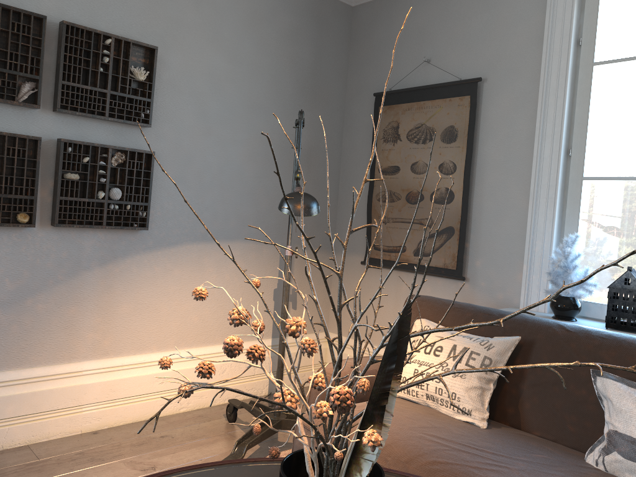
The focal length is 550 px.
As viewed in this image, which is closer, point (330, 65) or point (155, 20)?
point (155, 20)

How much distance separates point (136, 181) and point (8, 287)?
0.79 m

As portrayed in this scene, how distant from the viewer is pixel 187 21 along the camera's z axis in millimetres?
3023

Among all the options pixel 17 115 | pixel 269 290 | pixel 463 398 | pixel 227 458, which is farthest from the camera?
pixel 269 290

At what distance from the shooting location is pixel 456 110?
10.4 ft

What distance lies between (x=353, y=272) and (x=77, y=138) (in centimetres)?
193

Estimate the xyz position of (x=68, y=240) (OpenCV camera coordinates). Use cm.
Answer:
(-122, 3, 269)

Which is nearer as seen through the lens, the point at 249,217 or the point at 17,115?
the point at 17,115

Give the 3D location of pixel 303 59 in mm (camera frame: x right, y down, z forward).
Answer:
(-95, -1141, 3593)

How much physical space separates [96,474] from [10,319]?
0.81 metres

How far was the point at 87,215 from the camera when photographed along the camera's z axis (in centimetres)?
271

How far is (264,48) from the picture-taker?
3.38 m

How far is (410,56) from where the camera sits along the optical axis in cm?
347

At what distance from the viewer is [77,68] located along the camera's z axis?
2592 mm

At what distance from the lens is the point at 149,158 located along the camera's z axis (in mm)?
2881

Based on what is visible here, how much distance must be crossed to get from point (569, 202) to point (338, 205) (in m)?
1.60

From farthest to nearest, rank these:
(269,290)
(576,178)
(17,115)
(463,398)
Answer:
1. (269,290)
2. (576,178)
3. (17,115)
4. (463,398)

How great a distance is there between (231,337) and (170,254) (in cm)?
230

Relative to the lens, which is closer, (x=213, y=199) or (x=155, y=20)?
(x=155, y=20)

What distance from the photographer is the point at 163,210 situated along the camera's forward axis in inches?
119

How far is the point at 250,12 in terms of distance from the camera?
10.8 ft

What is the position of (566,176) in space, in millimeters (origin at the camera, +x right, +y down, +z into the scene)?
(1256, -295, 2788)

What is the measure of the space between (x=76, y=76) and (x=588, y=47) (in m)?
2.48
